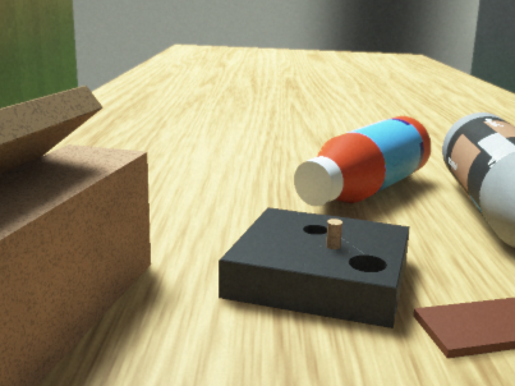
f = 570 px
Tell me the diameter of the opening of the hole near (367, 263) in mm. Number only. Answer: 18
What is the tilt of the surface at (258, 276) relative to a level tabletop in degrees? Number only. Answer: 90
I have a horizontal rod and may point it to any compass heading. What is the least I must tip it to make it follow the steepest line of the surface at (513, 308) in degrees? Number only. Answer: 0
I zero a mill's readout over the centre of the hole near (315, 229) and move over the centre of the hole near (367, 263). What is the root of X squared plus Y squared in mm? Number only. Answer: 45
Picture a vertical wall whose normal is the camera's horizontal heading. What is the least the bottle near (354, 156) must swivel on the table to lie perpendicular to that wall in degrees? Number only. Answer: 39
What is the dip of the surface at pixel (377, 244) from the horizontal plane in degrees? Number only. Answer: 0
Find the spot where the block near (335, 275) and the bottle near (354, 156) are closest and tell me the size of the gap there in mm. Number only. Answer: 34
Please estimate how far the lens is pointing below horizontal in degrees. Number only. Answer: 20
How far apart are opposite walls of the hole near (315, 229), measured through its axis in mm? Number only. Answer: 14
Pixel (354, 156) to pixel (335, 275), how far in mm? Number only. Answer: 134
